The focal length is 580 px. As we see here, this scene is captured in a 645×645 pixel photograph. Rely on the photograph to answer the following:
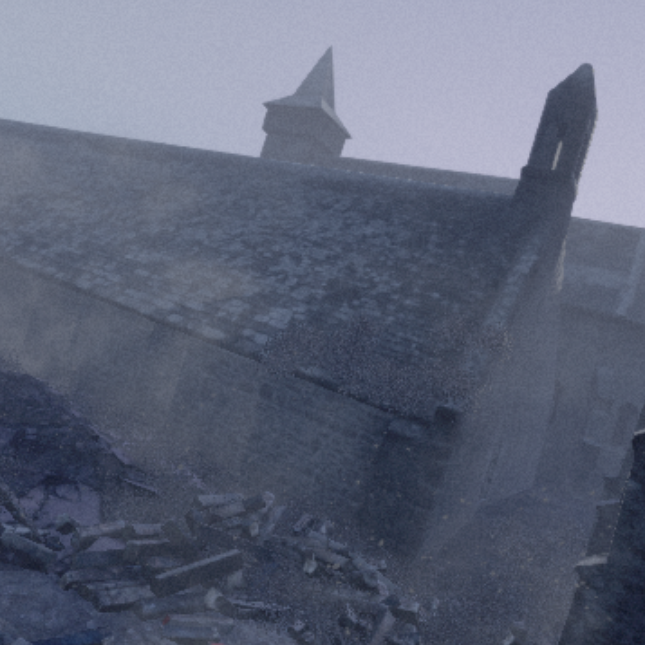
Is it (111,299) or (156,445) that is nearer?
(156,445)

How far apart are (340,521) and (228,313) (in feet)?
19.0

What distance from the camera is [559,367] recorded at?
24690 millimetres

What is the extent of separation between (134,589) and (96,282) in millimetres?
10798

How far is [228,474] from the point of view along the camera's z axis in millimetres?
12398

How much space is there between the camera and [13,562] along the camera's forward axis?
759 cm

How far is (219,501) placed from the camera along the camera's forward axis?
10549mm

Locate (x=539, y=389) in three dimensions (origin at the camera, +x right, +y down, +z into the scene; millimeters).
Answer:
(7188, 2183, 19697)

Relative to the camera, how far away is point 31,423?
11194 mm

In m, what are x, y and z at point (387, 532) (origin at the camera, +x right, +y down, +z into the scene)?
(1.20, 3.92, 11.13)

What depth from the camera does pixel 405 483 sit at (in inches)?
436

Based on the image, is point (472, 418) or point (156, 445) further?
point (156, 445)

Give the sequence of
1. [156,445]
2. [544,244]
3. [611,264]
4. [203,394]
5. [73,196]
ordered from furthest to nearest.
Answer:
[611,264] → [73,196] → [544,244] → [203,394] → [156,445]

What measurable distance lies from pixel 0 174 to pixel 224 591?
2312 centimetres

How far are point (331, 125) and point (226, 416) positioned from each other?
2658 centimetres

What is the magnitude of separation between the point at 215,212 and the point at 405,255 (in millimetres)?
6914

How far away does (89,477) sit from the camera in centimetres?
978

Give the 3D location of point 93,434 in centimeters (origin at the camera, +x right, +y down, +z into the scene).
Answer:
(-459, 221, 1144)

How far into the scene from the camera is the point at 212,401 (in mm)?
13874

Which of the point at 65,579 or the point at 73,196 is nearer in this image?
the point at 65,579

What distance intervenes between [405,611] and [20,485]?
608 centimetres

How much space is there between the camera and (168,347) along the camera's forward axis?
14.7 m

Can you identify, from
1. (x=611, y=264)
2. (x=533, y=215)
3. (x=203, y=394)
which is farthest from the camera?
(x=611, y=264)
